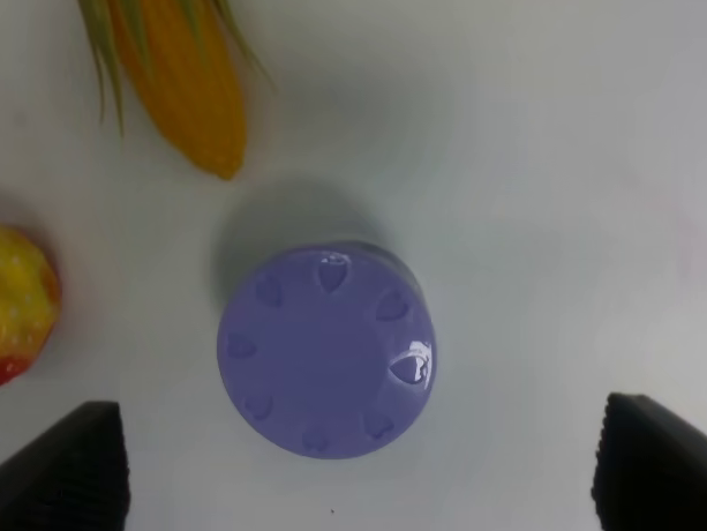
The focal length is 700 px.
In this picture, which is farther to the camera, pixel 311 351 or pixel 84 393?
pixel 84 393

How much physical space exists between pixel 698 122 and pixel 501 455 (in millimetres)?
150

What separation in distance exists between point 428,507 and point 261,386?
0.11 meters

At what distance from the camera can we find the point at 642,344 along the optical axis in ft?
0.90

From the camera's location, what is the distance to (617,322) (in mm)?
276

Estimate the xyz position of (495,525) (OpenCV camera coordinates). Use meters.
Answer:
(0.059, 0.109, 0.295)

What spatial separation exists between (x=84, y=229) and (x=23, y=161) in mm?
40

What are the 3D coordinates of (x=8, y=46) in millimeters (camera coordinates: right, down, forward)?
(-147, -93, 305)

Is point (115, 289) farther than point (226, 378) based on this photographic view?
Yes

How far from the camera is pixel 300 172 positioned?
29.0 centimetres

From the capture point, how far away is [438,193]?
282 mm

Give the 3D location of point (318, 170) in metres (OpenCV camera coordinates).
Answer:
(-0.014, -0.039, 0.289)

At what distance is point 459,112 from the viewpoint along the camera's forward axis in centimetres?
27.6

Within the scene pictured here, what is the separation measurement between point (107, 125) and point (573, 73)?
19.1cm

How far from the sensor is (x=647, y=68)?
0.26 meters

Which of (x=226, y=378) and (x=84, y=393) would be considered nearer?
(x=226, y=378)

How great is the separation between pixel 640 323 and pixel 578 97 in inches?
3.56

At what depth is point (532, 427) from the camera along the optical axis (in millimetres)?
287

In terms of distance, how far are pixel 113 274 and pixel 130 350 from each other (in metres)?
0.04

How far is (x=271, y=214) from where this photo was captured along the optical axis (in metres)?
0.29

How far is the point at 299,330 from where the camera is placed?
0.759 ft
